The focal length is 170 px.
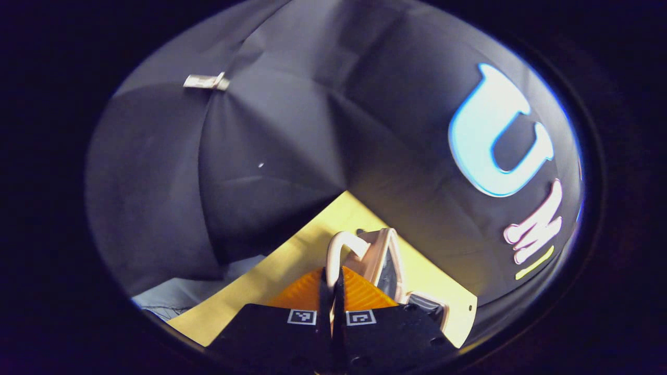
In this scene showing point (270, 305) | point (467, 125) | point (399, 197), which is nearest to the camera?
point (270, 305)

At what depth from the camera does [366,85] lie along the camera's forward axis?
27.4cm

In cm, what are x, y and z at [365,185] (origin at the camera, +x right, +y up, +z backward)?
(9.2, 1.9, -46.1)

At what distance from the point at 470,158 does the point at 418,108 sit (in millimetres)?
155

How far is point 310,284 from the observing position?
4.08 inches

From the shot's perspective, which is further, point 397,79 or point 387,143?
point 387,143

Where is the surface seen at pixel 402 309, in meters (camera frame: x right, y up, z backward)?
(0.037, -0.071, -0.061)

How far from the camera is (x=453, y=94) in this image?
0.624 feet

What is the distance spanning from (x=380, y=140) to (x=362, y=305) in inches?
13.85

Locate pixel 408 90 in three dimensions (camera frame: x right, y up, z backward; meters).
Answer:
(0.147, 0.221, -0.244)

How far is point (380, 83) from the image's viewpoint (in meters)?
0.258

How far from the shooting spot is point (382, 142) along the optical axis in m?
0.347

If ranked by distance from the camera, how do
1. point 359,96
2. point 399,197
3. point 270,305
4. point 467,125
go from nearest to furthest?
point 270,305
point 467,125
point 359,96
point 399,197

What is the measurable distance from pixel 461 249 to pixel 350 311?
52.0 cm

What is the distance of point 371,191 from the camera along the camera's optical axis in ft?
1.520

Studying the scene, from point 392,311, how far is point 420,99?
0.354 m

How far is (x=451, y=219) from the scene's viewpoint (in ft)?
1.165

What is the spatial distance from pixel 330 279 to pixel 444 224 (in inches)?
16.11

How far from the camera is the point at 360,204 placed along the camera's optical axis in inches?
20.74

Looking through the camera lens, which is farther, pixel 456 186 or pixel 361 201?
pixel 361 201

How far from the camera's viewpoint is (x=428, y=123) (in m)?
0.266

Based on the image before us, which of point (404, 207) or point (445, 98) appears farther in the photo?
point (404, 207)

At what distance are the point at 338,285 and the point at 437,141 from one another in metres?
0.333
